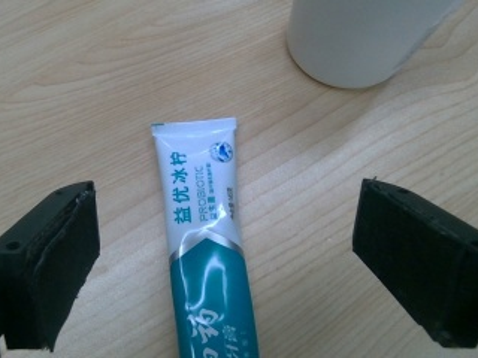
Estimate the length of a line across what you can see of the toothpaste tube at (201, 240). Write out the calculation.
Actual span ≈ 3.3 cm
Endpoints: (168, 244), (240, 237)
Apparent span = √((240 - 168)² + (244 - 237)²) = 72 px
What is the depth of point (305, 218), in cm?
16.7
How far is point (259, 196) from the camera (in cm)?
17.3
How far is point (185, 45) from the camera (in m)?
0.206
